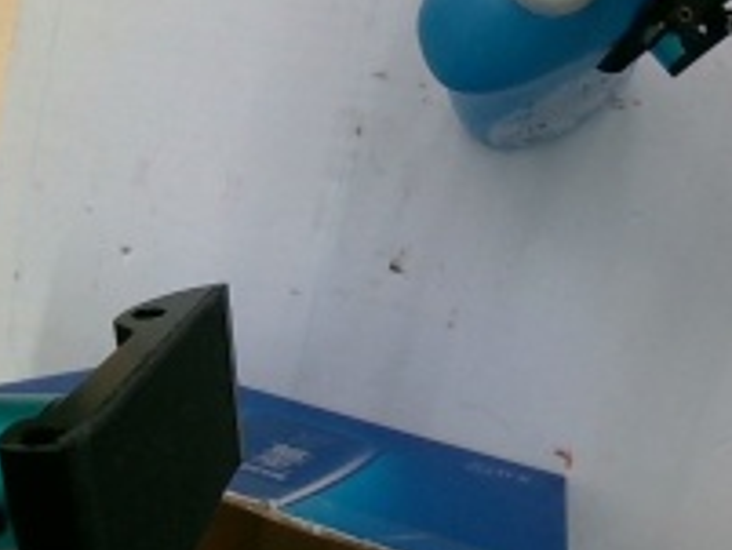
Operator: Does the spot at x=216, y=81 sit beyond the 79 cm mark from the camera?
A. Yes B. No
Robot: B.
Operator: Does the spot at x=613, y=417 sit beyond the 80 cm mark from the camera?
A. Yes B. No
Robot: B.
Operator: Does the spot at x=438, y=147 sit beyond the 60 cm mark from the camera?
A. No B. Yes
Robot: A.
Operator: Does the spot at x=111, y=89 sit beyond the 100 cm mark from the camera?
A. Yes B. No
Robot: B.
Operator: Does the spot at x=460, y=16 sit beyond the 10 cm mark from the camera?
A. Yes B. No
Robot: A.
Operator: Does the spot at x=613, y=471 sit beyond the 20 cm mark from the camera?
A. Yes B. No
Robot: A.
